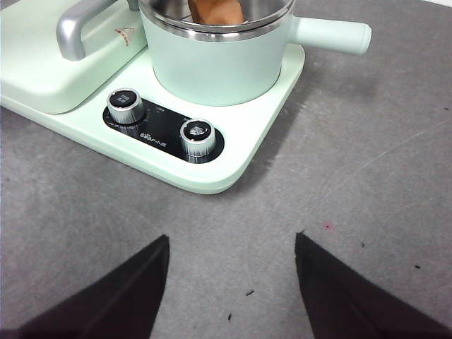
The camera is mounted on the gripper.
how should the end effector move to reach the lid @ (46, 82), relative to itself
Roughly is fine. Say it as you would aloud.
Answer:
Left by seven inches, then up by one inch, then forward by nine inches
